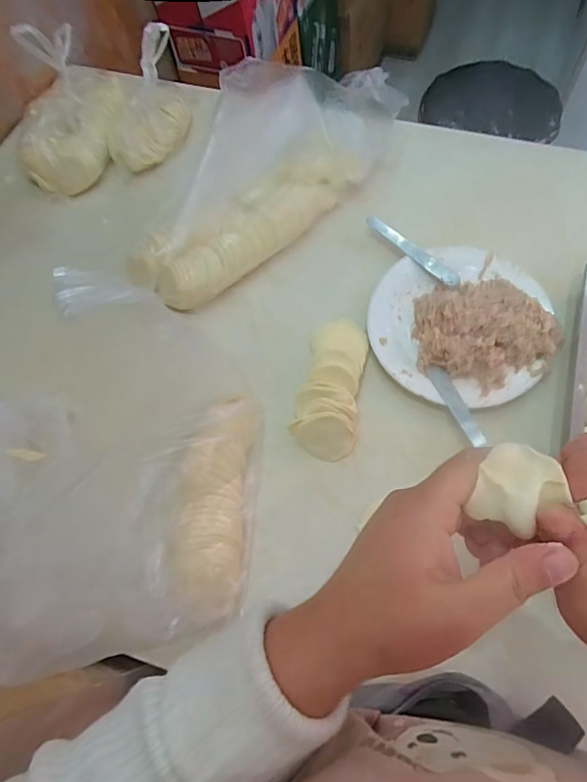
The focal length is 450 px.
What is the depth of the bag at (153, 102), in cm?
67.9
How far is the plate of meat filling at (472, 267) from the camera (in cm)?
55.5
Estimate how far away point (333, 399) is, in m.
0.508
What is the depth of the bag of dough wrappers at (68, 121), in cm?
66.6
